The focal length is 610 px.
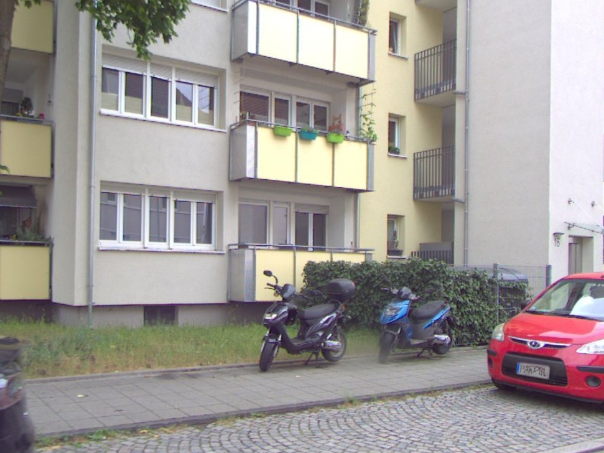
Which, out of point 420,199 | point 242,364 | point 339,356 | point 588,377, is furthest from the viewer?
point 420,199

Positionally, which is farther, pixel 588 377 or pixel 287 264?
pixel 287 264

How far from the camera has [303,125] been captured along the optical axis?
48.8 ft

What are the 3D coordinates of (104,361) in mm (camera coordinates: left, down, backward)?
(2567, 1685, -7621)

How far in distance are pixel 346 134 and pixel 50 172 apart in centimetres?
736

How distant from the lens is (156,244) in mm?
13299

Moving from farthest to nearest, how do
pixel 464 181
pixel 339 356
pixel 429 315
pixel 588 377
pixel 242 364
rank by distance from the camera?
1. pixel 464 181
2. pixel 429 315
3. pixel 339 356
4. pixel 242 364
5. pixel 588 377

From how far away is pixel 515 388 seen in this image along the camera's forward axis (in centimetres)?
791

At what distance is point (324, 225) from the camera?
680 inches

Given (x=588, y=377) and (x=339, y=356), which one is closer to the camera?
(x=588, y=377)

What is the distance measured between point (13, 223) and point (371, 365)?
35.6 feet

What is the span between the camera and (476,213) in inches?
656

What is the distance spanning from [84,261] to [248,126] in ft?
15.6

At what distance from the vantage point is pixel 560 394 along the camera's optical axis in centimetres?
778

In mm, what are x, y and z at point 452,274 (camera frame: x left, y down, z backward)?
(-2673, 851, -11666)

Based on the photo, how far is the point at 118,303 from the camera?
42.4 ft

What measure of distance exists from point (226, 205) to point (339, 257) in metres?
3.08

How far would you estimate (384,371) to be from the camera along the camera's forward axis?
8490mm

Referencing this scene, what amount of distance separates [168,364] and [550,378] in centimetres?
457

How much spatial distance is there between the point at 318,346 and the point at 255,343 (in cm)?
111

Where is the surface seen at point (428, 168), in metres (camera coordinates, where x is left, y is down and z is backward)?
(-3.66, -1.64, -19.15)

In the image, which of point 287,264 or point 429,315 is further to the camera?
point 287,264

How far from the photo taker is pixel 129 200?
13589mm
